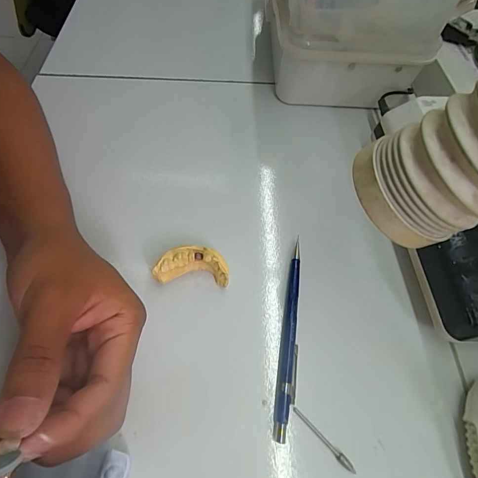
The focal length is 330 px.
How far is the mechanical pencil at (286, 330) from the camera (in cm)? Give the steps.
Edge pixels: (299, 241), (279, 444)
Actual span parallel to the image plane ≈ 14.9 cm
Apparent span = sqrt((299 - 279)^2 + (444 - 241)^2) = 204 px
Depth = focal length * actual span / apparent span = 330 * 14.9 / 204 = 24.1 cm
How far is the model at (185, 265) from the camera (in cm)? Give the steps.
Edge pixels: (152, 268), (229, 273)
Actual span parallel to the image plane ≈ 6.1 cm
Apparent span = sqrt((229 - 152)^2 + (273 - 268)^2) = 77 px
Depth = focal length * actual span / apparent span = 330 * 6.1 / 77 = 26.1 cm
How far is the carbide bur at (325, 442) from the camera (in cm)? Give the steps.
Edge pixels: (292, 409), (356, 473)
Actual span parallel to the image plane ≈ 5.7 cm
Apparent span = sqrt((356 - 292)^2 + (473 - 409)^2) = 91 px
Depth = focal length * actual span / apparent span = 330 * 5.7 / 91 = 20.7 cm
